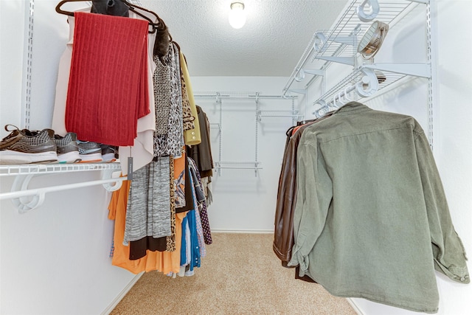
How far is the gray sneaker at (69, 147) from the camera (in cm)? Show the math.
Edges: (67, 133), (72, 162)
Physical size across the view ≈ 11.1 cm
Apparent size = √((72 − 67)² + (162 − 133)²) = 29 px
Focal length ≈ 190 px
Depth = focal length × physical size / apparent size = 190 × 11.1 / 29 = 72.7 cm
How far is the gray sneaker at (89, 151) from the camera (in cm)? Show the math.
Edges: (78, 151), (101, 151)
Physical size across the view ≈ 9.5 cm
Apparent size = 101 − 78 = 23 px
Depth = focal length × physical size / apparent size = 190 × 9.5 / 23 = 78.5 cm
